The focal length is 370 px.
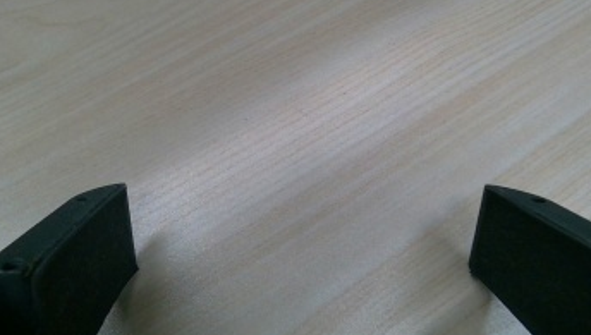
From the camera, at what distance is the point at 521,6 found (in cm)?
15.6

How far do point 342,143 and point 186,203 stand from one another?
5.2 cm

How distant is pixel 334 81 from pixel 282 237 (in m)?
0.059

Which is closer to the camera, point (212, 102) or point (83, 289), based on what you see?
point (83, 289)

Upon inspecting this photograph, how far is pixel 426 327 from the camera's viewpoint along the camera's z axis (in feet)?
0.314

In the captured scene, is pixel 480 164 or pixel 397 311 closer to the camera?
pixel 397 311

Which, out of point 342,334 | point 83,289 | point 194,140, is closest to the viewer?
point 83,289

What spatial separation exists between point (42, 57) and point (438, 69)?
5.64 inches

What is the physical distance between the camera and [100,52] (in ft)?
0.436

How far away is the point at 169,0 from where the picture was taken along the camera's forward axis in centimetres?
14.7

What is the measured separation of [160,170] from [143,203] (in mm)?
11

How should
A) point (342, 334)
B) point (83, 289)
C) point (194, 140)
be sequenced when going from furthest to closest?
1. point (194, 140)
2. point (342, 334)
3. point (83, 289)

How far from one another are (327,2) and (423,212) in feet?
0.301

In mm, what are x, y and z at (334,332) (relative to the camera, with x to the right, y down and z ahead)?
(10, 42, 94)

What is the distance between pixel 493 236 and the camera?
86 millimetres

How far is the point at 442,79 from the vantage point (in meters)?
0.135

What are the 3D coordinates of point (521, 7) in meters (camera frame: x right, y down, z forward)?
(0.088, -0.063, 0.155)

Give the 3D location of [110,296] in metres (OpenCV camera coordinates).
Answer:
(-0.040, 0.028, 0.077)

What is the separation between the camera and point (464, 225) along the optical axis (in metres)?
0.109

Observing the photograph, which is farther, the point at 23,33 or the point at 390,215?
the point at 23,33

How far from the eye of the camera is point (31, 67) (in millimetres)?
128

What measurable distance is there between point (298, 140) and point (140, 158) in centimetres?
5.0

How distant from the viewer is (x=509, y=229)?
0.082 m
